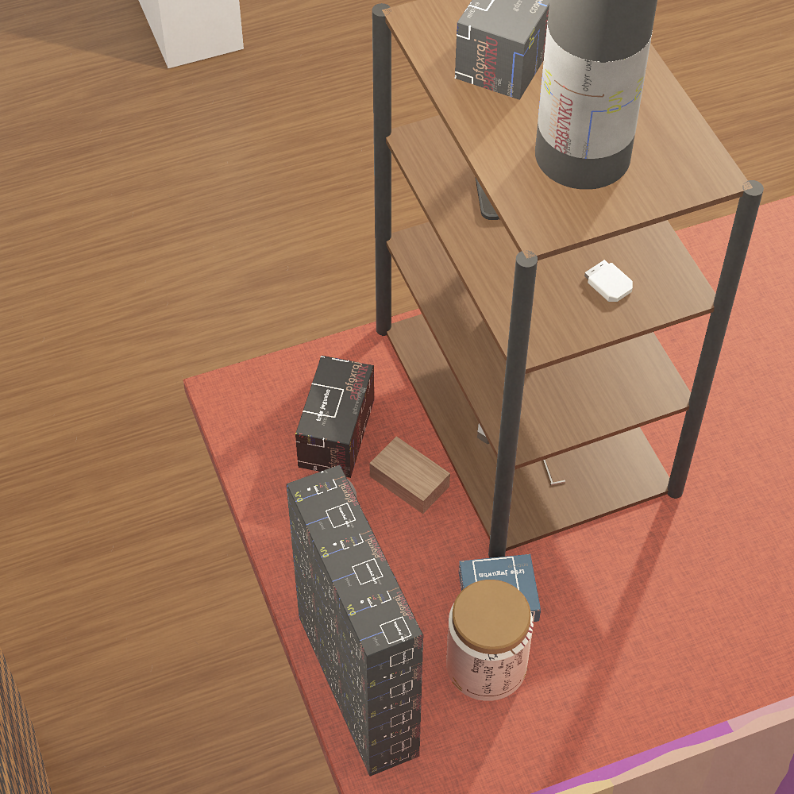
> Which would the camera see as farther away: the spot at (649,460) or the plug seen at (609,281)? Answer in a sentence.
Of the two, the spot at (649,460) and the plug seen at (609,281), the farther is the spot at (649,460).
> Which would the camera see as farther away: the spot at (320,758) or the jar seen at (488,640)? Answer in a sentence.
Of the two, the spot at (320,758) and the jar seen at (488,640), the farther is the spot at (320,758).
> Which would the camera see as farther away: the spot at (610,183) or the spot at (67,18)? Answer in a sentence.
Of the two, the spot at (610,183) and the spot at (67,18), the farther is the spot at (67,18).
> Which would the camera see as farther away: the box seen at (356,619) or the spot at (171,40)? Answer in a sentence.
Of the two, the box seen at (356,619) and the spot at (171,40), the farther is the spot at (171,40).
